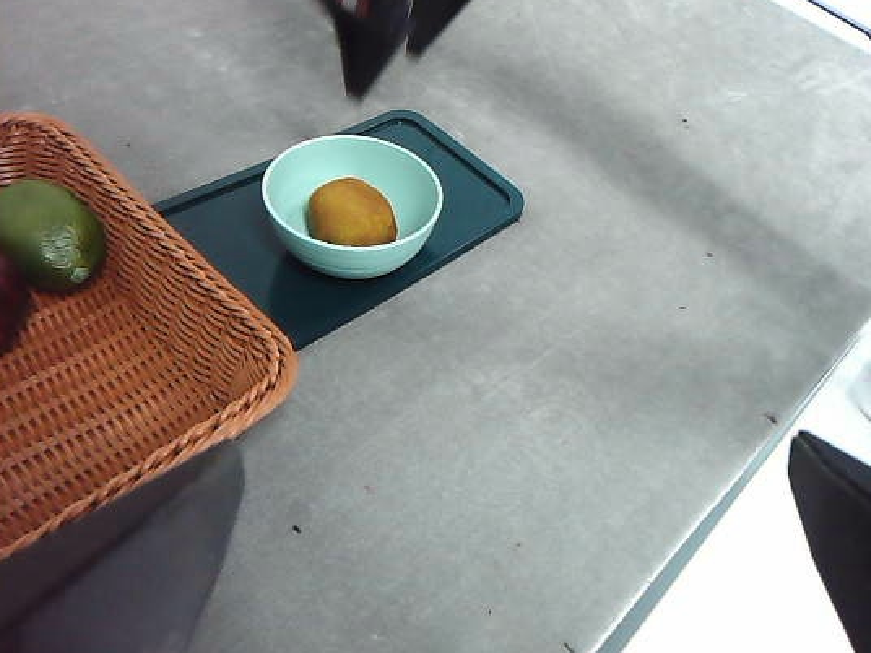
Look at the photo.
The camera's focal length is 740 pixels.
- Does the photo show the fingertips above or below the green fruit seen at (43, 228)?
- below
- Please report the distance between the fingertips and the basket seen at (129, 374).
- 387 mm
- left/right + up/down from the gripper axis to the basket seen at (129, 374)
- left 229 mm, down 133 mm
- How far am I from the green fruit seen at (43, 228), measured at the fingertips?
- 414 mm
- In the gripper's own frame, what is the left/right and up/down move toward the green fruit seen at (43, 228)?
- left 275 mm, down 51 mm
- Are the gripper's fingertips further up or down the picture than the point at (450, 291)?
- down
